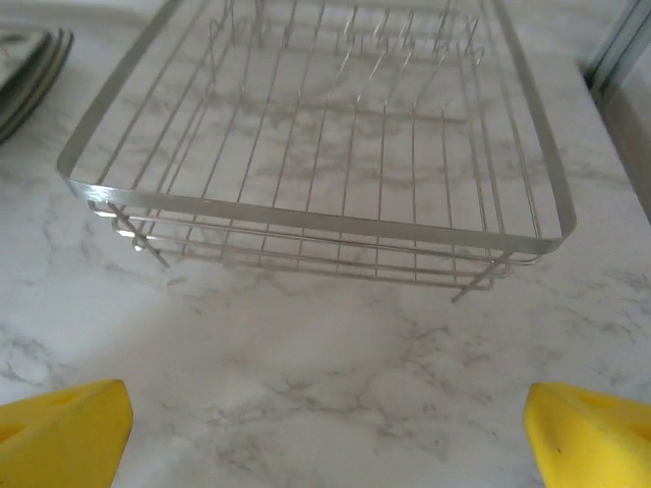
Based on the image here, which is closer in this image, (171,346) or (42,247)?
(171,346)

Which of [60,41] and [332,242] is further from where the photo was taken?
[60,41]

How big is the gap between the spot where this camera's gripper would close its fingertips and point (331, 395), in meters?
0.195

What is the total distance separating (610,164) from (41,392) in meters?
0.549

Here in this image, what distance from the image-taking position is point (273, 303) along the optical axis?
31.5 centimetres

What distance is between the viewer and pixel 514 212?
37.5 cm

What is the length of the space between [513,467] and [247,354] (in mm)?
191

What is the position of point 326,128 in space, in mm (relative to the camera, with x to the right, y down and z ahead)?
(1, -129, 435)

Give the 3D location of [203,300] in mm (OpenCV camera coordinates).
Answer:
(-95, 42, 314)

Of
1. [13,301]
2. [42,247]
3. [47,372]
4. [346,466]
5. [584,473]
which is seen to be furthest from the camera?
[42,247]

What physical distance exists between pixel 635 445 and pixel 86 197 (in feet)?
0.853

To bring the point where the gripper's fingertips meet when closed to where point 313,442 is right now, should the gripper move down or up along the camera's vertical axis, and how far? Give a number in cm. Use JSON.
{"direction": "down", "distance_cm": 9.1}

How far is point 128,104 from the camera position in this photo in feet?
1.477

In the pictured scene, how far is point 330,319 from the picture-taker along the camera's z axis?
30.9 centimetres

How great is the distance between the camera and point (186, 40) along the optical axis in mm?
529

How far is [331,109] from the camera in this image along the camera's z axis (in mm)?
454

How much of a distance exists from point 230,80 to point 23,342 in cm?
34.6

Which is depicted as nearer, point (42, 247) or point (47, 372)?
point (47, 372)

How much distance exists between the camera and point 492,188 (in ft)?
1.277

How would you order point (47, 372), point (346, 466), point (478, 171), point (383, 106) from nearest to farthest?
point (346, 466)
point (47, 372)
point (478, 171)
point (383, 106)

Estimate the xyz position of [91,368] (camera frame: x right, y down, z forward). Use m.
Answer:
(-0.166, 0.086, 0.281)

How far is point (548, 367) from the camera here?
0.292 meters

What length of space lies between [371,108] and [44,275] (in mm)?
361

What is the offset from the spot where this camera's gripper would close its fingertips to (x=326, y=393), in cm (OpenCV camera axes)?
(0.0, 6.6, 18.4)

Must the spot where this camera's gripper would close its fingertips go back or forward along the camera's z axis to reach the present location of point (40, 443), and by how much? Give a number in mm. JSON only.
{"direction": "back", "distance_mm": 27}

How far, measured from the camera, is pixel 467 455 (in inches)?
10.12

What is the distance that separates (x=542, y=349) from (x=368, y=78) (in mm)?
359
